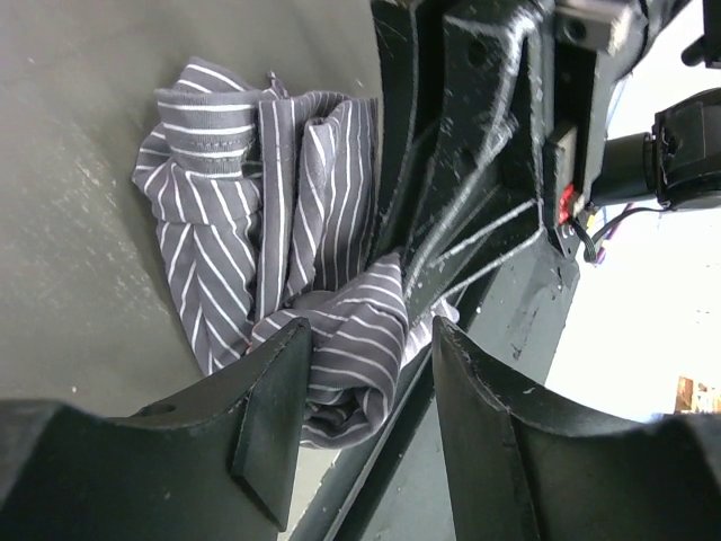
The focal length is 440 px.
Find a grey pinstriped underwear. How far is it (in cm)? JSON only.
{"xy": [256, 179], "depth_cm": 14.7}
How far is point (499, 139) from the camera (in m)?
0.138
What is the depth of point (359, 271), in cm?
18.8
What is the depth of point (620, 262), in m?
0.532
